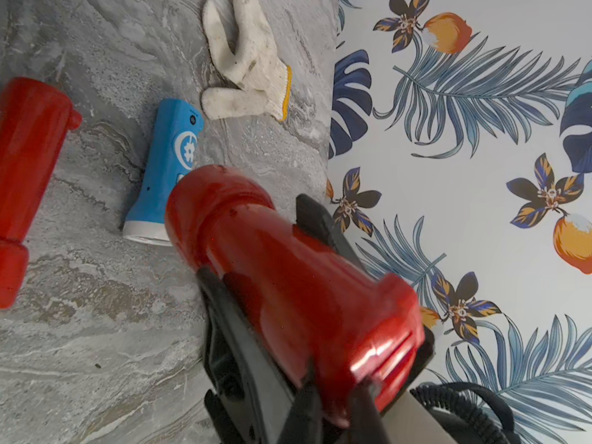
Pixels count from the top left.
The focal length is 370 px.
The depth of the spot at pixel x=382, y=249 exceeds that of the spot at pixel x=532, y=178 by 12 cm.
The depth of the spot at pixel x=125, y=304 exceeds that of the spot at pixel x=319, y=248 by 20 cm.
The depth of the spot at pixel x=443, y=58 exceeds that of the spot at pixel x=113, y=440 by 33 cm.
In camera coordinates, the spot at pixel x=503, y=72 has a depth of 61 cm.
